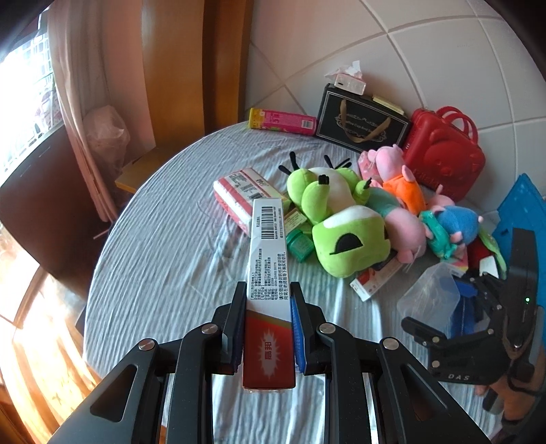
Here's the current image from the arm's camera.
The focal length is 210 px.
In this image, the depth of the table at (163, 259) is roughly 323 millimetres.
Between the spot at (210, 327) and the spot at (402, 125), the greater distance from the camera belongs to the spot at (402, 125).
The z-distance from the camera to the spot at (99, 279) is 278 millimetres.
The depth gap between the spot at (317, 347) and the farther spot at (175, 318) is 195 millimetres.
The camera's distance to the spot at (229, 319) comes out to 85 millimetres.
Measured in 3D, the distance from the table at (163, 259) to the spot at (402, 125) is 701 millimetres.
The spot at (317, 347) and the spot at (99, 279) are 383 millimetres apart.
